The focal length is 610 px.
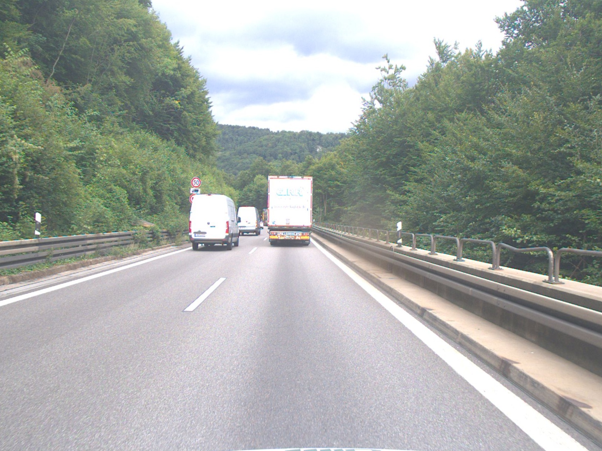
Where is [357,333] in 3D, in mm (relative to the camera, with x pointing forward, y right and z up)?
(8615, 799, -1445)

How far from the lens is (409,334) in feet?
27.9

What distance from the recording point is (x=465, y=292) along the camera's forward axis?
10.0 metres

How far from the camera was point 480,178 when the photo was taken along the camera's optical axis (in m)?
24.5

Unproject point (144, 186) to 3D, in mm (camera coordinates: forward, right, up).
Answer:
(32821, -8384, 1990)

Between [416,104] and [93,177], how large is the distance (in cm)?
3957

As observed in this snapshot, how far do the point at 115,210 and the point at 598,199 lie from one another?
19312mm

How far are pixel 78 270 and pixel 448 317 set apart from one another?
12.3m

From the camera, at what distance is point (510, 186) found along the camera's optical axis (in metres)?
21.6

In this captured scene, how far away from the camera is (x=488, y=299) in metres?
8.72

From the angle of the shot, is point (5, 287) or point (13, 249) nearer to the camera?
point (5, 287)

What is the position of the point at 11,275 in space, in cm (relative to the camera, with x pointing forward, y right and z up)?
(1387, -656, -109)

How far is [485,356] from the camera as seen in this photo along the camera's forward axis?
704 centimetres

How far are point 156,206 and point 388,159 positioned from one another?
102 ft

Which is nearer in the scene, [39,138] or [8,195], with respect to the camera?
[8,195]

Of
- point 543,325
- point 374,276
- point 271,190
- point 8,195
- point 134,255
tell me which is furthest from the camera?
point 271,190

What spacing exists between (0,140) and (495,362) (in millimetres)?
15011

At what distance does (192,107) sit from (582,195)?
2489 inches

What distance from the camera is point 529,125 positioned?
68.4ft

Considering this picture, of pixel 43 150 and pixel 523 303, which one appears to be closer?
pixel 523 303

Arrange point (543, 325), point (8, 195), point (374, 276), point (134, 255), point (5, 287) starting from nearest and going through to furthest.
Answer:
1. point (543, 325)
2. point (5, 287)
3. point (374, 276)
4. point (8, 195)
5. point (134, 255)

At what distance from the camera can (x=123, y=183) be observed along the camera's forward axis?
28917 mm

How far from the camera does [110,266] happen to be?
20.2 m
